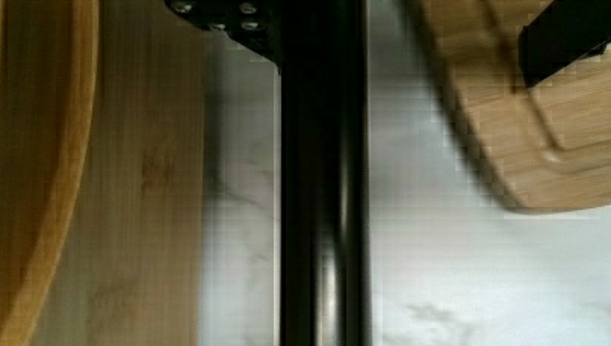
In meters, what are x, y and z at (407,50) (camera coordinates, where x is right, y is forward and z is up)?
(0.044, 0.202, 0.053)

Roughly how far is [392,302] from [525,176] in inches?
2.84

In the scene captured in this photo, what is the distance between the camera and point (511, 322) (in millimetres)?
186

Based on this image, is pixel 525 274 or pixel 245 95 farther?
pixel 245 95

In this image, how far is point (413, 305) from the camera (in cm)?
19.1

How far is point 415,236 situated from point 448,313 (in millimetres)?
33

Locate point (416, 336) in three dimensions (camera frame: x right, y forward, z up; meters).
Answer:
(0.045, 0.189, -0.066)

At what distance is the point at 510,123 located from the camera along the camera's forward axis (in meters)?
0.178

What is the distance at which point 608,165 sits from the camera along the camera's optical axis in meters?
0.174

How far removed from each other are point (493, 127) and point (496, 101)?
1.0cm

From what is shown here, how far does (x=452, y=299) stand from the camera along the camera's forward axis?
7.45 inches

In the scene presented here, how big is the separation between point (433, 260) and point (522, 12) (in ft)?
0.344

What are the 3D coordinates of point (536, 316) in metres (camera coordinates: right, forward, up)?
(0.091, 0.185, -0.057)

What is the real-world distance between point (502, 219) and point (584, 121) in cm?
4.8

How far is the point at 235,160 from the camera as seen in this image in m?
0.206

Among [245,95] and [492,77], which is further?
[245,95]

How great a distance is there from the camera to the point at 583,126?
0.576ft

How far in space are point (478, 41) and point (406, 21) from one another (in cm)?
3.5

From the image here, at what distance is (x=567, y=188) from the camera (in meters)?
0.174

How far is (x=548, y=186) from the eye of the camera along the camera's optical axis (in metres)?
0.175
